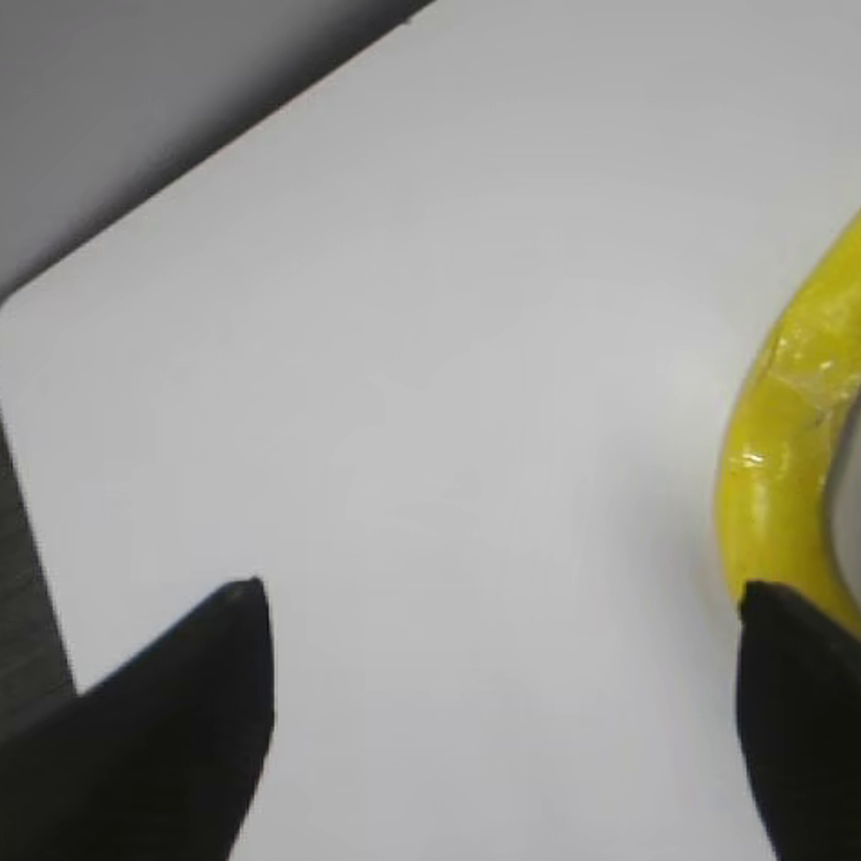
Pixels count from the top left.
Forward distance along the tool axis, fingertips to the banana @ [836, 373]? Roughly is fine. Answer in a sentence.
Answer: Looking down the gripper's axis, the fingertips are behind the banana @ [836, 373] by 14cm.
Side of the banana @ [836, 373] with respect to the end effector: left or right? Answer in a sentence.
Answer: With respect to the fingers, the banana @ [836, 373] is located on the right.
